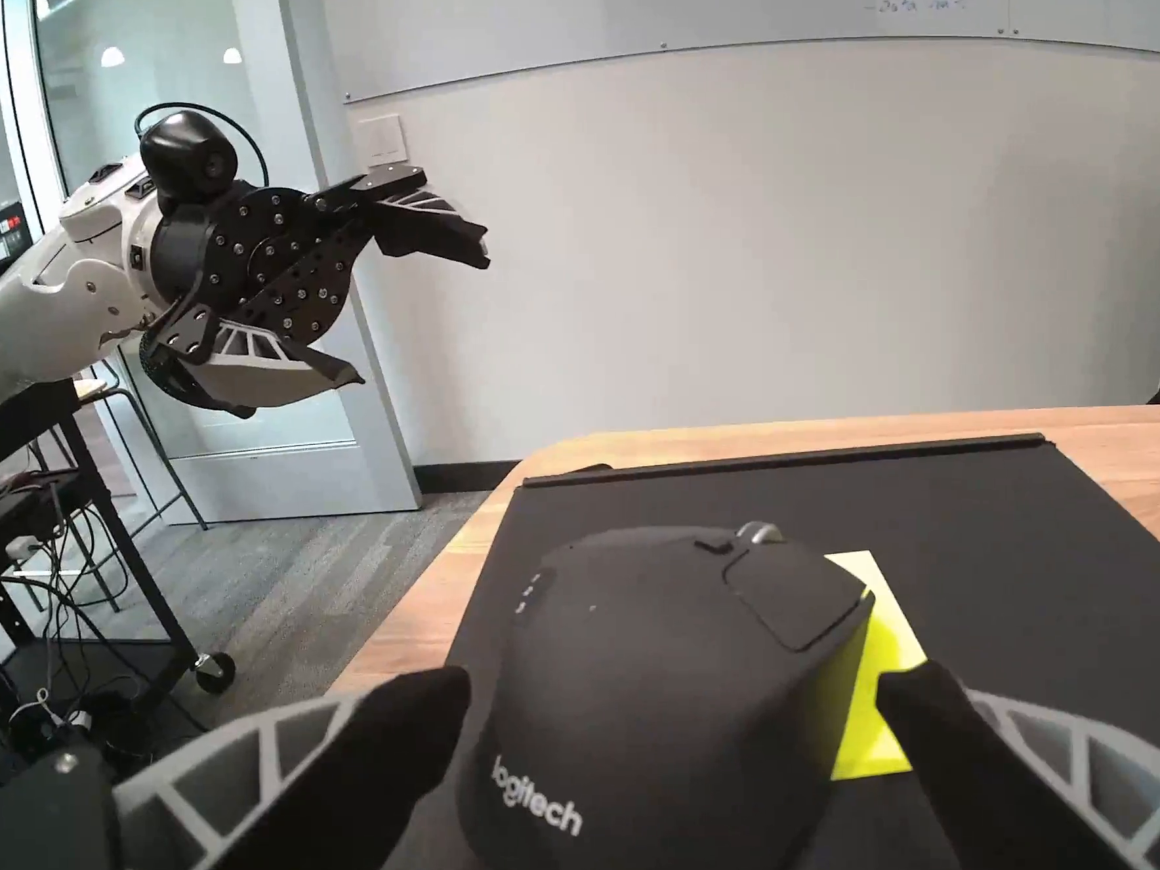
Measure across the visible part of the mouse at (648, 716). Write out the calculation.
Actual size ≈ 6.5 cm
Opposite edges: (498, 673), (832, 769)
Size in the image = √((832 - 498)² + (769 - 673)²) = 348 px
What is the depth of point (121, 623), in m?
1.609
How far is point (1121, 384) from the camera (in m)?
1.813
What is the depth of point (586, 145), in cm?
162.0
